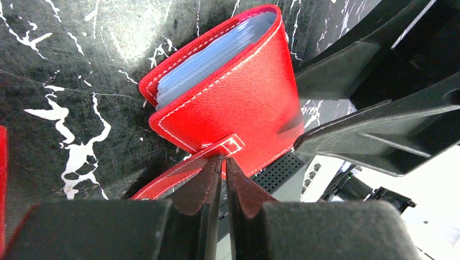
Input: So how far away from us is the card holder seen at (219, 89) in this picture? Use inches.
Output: 4.0
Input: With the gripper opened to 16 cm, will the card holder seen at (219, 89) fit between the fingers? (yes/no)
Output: yes
